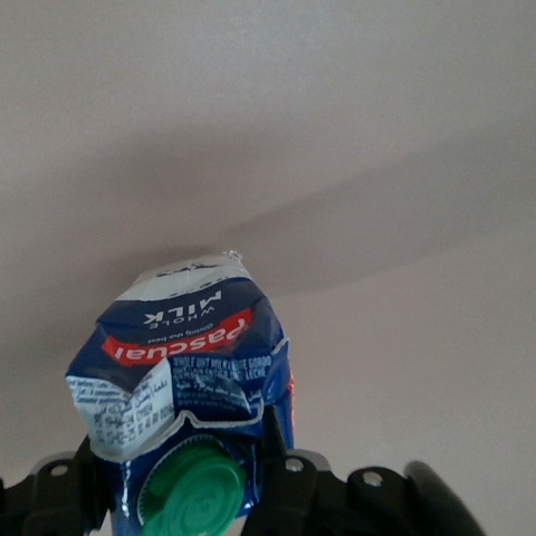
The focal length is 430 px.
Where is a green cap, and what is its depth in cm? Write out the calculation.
Pixel: (192, 496)
Opposite edges: (144, 488), (242, 488)
Apparent size = 242 - 144 = 98 px
Real size ≈ 2.8 cm
Depth = focal length * real size / apparent size = 430 * 2.8 / 98 = 12.3 cm
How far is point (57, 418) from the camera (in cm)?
45.9
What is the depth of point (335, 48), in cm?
31.8
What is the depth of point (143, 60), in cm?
32.1
